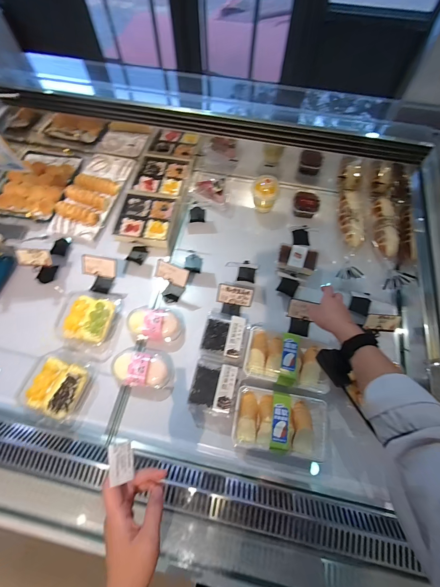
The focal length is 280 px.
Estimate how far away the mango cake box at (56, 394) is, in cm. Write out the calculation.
Edges: (73, 354), (37, 420)
Physical size: about 18.5 cm
Apparent size = sqrt((73 - 37)^2 + (420 - 354)^2) = 75 px
Distance from the camera = focal length * physical size / apparent size = 280 * 18.5 / 75 = 69.1 cm
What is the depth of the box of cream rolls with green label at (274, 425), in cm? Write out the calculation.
Edges: (234, 415), (326, 431)
Physical size: about 21.2 cm
Apparent size = sqrt((326 - 234)^2 + (431 - 415)^2) = 93 px
Distance from the camera = focal length * physical size / apparent size = 280 * 21.2 / 93 = 63.8 cm
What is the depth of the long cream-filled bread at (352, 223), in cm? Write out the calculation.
Edges: (348, 190), (352, 248)
Physical size: about 18.2 cm
Apparent size = sqrt((352 - 348)^2 + (248 - 190)^2) = 58 px
Distance from the camera = focal length * physical size / apparent size = 280 * 18.2 / 58 = 87.9 cm
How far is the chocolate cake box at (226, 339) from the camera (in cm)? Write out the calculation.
Edges: (239, 316), (228, 362)
Physical size: about 12.0 cm
Apparent size = sqrt((239 - 228)^2 + (362 - 316)^2) = 47 px
Distance from the camera = focal length * physical size / apparent size = 280 * 12.0 / 47 = 71.5 cm
